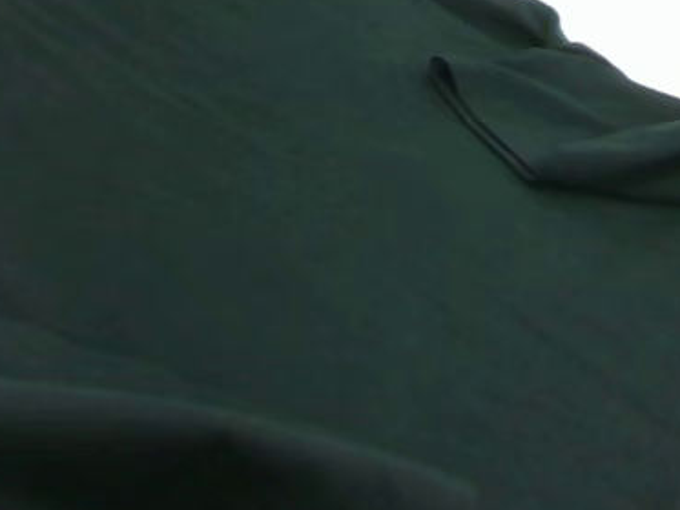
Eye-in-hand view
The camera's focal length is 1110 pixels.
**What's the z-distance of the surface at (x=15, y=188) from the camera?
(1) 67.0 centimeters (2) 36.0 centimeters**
2

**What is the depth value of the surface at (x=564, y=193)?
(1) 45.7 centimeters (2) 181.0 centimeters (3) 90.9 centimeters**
1

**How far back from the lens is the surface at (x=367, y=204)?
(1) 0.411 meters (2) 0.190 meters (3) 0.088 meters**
1

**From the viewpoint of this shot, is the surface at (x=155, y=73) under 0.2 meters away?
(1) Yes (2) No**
2

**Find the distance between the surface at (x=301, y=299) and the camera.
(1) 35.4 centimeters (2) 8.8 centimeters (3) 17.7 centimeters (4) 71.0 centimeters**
1

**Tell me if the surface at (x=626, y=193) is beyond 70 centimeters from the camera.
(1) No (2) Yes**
1

